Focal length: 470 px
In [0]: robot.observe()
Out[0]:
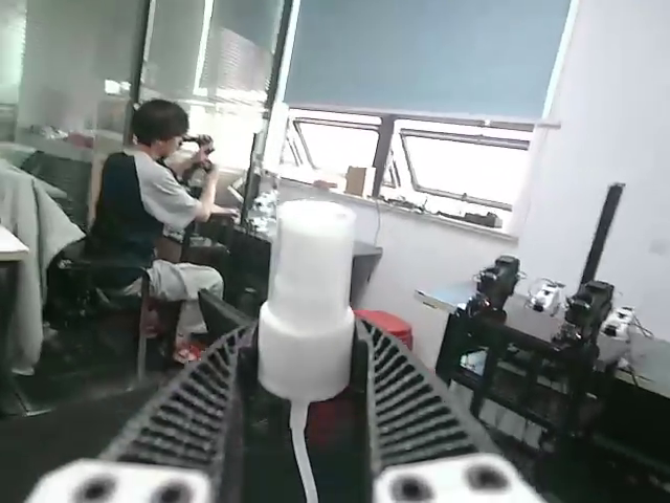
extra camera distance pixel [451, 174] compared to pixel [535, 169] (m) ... 0.32
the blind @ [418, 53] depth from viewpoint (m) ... 2.46
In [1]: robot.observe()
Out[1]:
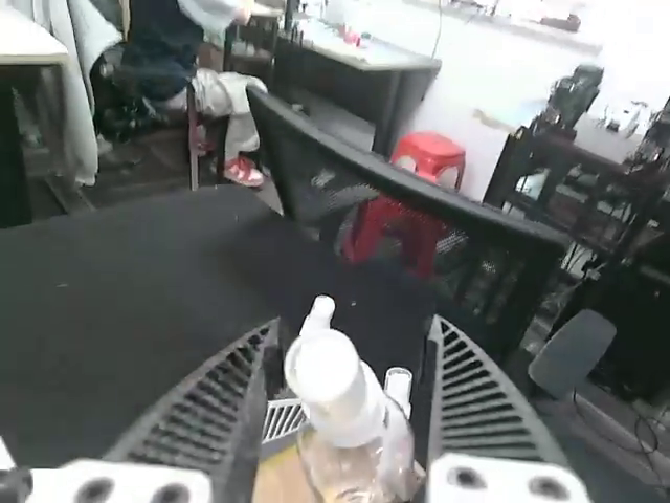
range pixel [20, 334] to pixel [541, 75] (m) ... 1.85
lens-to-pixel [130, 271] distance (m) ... 0.56
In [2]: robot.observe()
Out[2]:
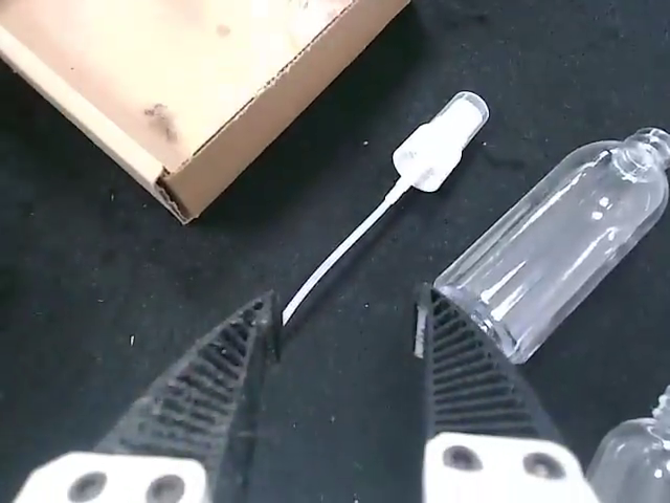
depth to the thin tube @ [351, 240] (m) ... 0.20
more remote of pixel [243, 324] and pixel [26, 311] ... pixel [26, 311]
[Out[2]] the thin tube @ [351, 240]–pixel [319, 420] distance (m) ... 0.07
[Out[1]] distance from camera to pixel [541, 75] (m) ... 1.77
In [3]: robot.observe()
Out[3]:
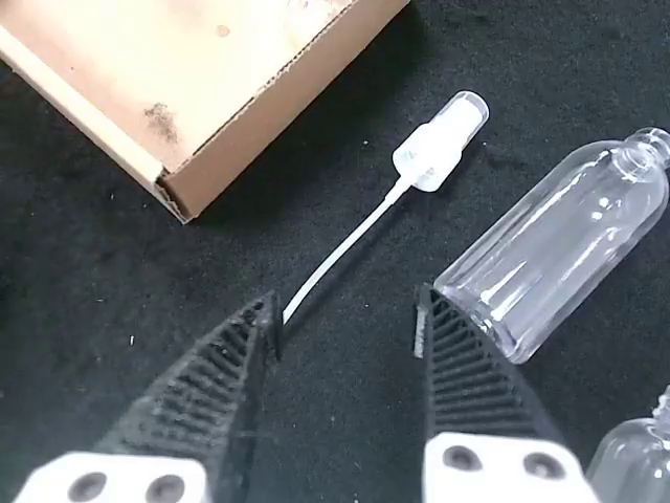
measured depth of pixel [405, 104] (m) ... 0.21
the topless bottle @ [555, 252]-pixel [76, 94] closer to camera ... pixel [76, 94]
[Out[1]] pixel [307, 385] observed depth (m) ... 0.12
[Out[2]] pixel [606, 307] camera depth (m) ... 0.20
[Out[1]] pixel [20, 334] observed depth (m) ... 0.47
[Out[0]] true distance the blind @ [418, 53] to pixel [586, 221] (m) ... 1.18
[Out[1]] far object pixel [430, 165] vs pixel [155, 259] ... pixel [430, 165]
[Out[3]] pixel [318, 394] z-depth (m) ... 0.18
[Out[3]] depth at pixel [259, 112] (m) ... 0.17
